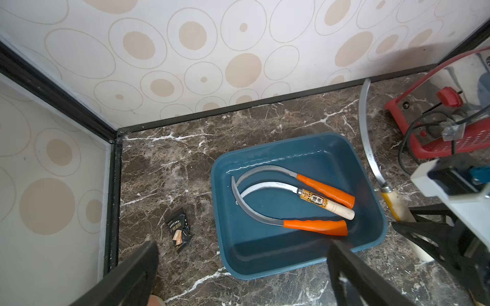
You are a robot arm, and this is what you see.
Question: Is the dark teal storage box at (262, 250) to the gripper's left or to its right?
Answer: right

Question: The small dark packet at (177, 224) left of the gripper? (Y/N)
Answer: Y

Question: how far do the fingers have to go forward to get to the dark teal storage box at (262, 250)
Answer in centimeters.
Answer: 19.3 cm

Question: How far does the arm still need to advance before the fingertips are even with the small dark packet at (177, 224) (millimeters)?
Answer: 223 mm

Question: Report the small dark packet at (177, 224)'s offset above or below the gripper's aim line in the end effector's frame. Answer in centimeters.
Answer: down 23.3 cm

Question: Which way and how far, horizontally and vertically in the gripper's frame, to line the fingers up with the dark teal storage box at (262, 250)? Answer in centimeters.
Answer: right 4.6 cm / down 27.6 cm

